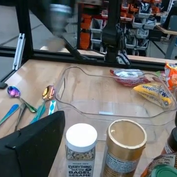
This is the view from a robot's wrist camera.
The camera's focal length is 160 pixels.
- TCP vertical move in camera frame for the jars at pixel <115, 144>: down
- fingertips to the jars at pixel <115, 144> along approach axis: 3 in
